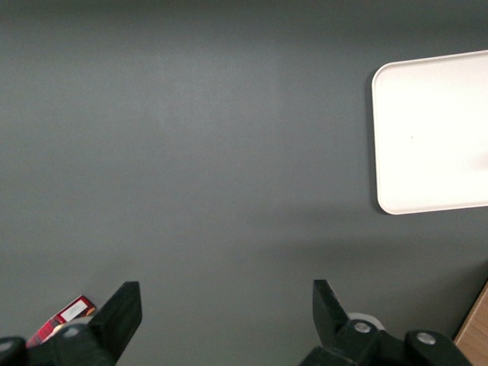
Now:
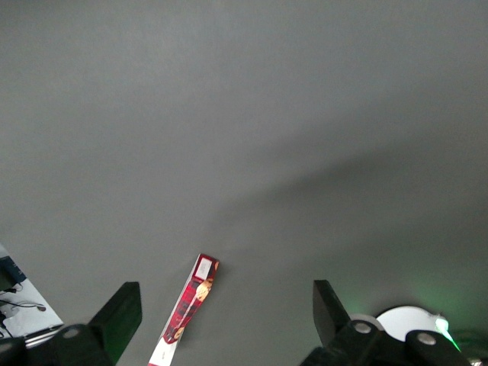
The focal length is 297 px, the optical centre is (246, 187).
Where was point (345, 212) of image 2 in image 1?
[219, 302]
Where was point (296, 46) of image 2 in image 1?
[212, 154]
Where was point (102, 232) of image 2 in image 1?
[0, 245]
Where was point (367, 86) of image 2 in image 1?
[260, 203]
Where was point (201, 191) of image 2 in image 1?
[100, 240]
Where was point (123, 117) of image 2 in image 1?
[57, 156]
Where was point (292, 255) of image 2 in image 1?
[162, 325]
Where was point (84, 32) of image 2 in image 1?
[50, 84]
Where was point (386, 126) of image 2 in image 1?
[268, 241]
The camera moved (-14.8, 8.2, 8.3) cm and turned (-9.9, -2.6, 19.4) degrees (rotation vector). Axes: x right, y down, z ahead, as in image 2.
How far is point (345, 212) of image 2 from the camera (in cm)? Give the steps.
In image 1: (219, 302)
Lens distortion: small
Without the rotation = (219, 302) rotated by (9.9, 2.6, -19.4) degrees = (263, 247)
Disparity in x = 263 - 345 = -82 px
Pixels from centre = 263 - 246 = 17 px
Depth = (focal length * move right - pixels from centre * move ahead) / disparity = (297 * (-14.8) - 17 * 8.3) / (-82) = (-4395.6 - 141.1) / (-82) = -4536.7 / (-82) = 55.3 cm
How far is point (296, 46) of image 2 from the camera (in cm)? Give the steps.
In image 1: (212, 154)
Lens distortion: small
Without the rotation = (212, 154) rotated by (9.9, 2.6, -19.4) degrees = (206, 113)
Disparity in x = 206 - 296 = -90 px
Pixels from centre = 206 - 246 = -40 px
Depth = (focal length * move right - pixels from centre * move ahead) / disparity = (297 * (-14.8) - (-40) * 8.3) / (-90) = (-4395.6 - (-332)) / (-90) = -4063.6 / (-90) = 45.2 cm
